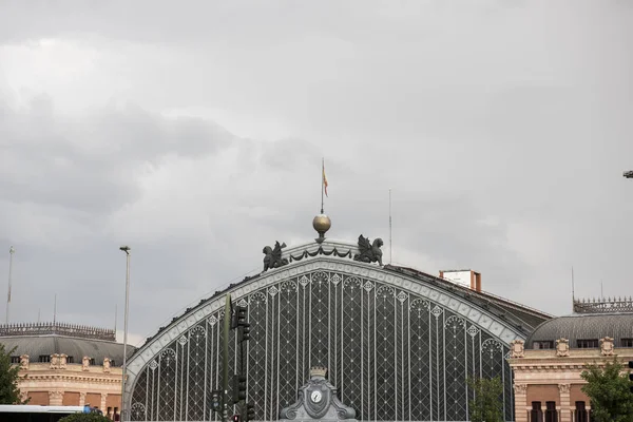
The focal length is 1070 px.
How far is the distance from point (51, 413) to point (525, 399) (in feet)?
114

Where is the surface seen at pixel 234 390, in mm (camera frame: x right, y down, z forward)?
(-4118, 9059, 53688)

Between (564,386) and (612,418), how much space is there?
6.63m

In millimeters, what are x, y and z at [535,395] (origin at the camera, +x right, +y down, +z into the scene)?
(16235, 13653, 79062)

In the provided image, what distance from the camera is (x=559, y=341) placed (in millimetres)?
78562

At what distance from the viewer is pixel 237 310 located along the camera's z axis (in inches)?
2003

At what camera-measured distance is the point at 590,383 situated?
72.2 m

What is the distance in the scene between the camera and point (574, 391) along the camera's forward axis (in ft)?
256

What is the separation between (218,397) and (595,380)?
3010cm

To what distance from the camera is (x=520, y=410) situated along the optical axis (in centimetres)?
7888

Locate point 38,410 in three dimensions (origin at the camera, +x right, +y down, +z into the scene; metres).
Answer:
(-19.88, 14.30, 76.25)

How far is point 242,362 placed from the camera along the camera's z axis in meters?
57.2

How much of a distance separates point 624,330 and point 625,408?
29.0 feet

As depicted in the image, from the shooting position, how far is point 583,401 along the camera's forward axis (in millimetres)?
77688

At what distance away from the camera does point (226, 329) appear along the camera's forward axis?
48.9 m

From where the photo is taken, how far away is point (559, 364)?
78.2m

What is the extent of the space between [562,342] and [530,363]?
2.87 meters

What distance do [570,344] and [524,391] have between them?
493cm
